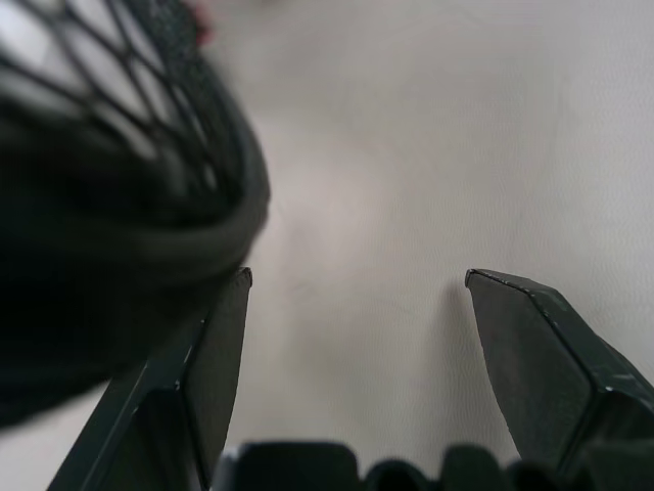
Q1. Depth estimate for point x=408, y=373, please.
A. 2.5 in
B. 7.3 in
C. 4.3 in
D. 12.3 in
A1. C

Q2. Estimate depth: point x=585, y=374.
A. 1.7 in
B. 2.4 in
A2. B

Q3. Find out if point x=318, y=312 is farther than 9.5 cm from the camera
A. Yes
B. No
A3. A

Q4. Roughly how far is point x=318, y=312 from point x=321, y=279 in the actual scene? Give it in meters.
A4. 0.010 m.

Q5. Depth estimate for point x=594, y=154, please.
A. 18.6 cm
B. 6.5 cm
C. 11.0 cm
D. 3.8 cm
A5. C

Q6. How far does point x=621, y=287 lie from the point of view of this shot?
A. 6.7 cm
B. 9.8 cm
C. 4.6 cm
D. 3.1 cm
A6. B

